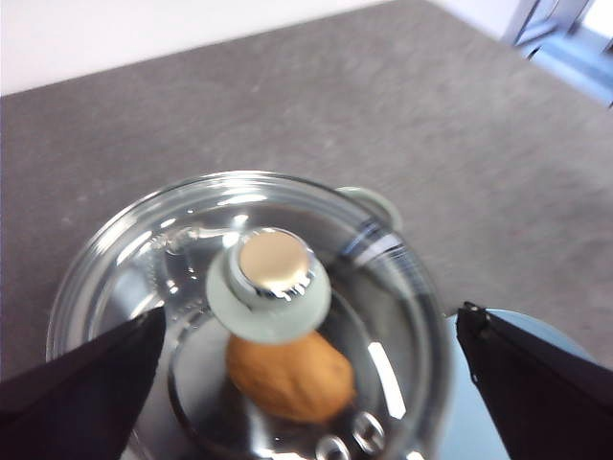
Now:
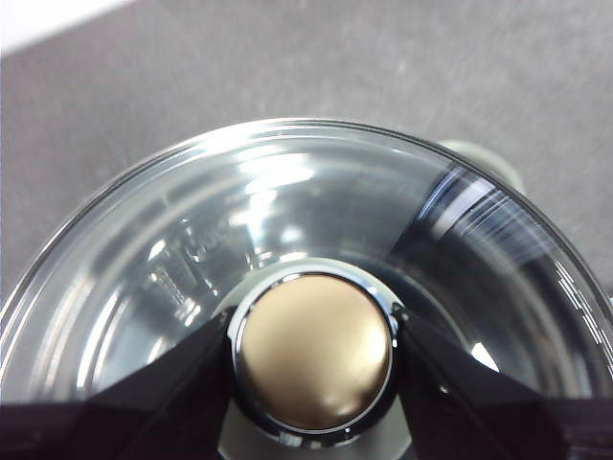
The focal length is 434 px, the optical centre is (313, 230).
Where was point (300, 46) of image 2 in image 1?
[251, 120]
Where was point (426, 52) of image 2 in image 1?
[348, 135]
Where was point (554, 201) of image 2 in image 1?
[434, 246]
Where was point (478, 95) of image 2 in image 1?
[384, 168]
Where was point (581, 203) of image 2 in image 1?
[454, 249]
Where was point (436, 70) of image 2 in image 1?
[354, 148]
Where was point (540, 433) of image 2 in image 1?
on the gripper
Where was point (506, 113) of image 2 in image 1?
[403, 183]
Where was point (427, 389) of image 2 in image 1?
on the gripper
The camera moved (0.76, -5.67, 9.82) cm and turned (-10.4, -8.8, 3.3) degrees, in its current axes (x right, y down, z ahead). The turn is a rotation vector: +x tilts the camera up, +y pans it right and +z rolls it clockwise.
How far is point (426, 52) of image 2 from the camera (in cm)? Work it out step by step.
In image 1: (348, 135)
Lens distortion: small
Corrected for the turn = (348, 135) rotated by (10.4, 8.8, -3.3) degrees = (412, 40)
Parallax in x = 412 - 426 = -14 px
Pixels from centre = 412 - 313 = 99 px
Depth = (focal length × move right - pixels from centre × move ahead) / parallax = (434 × 0.76 - 99 × 9.82) / (-14) = (329.84 - 972.18) / (-14) = -642.34 / (-14) = 45.9 cm
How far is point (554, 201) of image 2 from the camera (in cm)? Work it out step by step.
In image 1: (434, 246)
Lens distortion: small
Corrected for the turn = (434, 246) rotated by (10.4, 8.8, -3.3) degrees = (510, 156)
Parallax in y = 156 - 201 = -45 px
Pixels from centre = 156 - 230 = -74 px
Depth = (focal length × move down - pixels from centre × move ahead) / parallax = (434 × (-5.67) - (-74) × 9.82) / (-45) = (-2460.78 - (-726.68)) / (-45) = -1734.1 / (-45) = 38.5 cm
